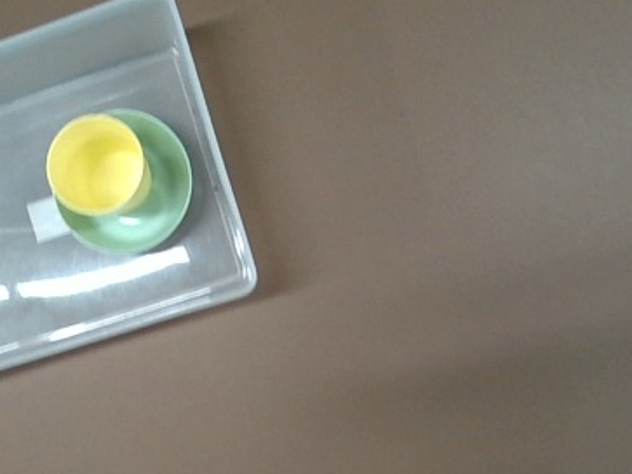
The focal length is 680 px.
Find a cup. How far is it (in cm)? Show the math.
Pixel: (98, 173)
Edges: (99, 114), (99, 215)
Size in pixels = 215 - 114 = 101 px
True size ~ 7.5 cm
Depth = focal length * true size / size in pixels = 680 * 7.5 / 101 = 50.5 cm
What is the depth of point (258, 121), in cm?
59.9
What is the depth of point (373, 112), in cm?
59.2
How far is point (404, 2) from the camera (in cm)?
58.4
